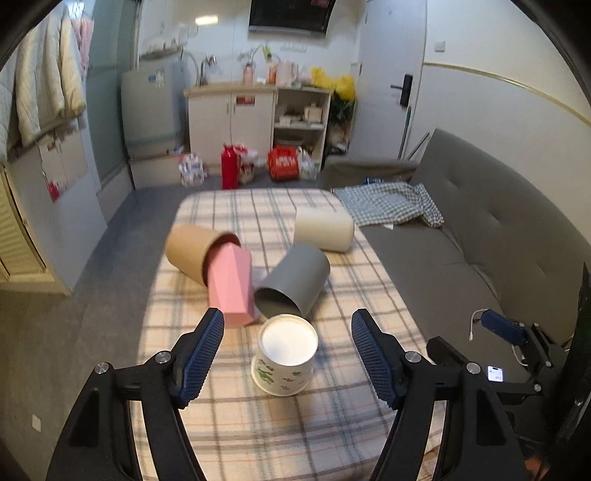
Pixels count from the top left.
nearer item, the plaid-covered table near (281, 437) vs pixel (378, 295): The plaid-covered table near (281, 437)
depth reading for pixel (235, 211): 49.0cm
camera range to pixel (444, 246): 82.1cm
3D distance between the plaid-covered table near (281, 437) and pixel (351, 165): 113.5cm
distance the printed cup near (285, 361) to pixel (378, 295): 22.2cm
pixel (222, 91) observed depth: 140.8cm
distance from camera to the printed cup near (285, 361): 17.8cm
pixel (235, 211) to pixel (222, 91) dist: 154.5cm
